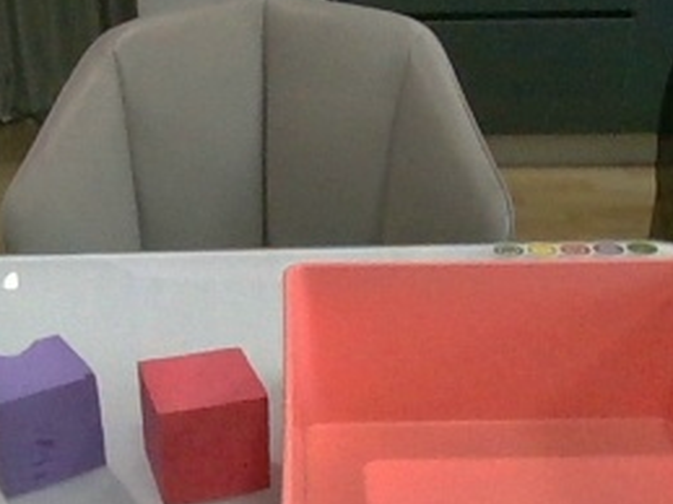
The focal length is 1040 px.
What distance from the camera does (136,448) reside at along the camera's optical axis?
60.0 cm

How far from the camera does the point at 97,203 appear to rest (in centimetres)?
101.8

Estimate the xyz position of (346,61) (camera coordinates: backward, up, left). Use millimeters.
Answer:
(-1070, 189, -9)

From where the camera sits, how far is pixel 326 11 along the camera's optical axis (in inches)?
42.93

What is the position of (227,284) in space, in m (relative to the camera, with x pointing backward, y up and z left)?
(-0.813, -0.026, 0.086)

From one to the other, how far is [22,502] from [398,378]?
0.742 ft

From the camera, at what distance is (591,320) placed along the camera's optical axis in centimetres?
60.1

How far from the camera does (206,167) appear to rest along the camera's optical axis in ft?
3.54

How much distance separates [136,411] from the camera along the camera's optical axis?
0.64m

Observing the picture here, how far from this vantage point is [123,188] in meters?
1.06

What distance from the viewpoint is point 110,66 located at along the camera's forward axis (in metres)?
1.04

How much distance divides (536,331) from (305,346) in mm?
134

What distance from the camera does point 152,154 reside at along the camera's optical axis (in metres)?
1.07

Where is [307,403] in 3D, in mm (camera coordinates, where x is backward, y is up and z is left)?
(-604, -90, 17)
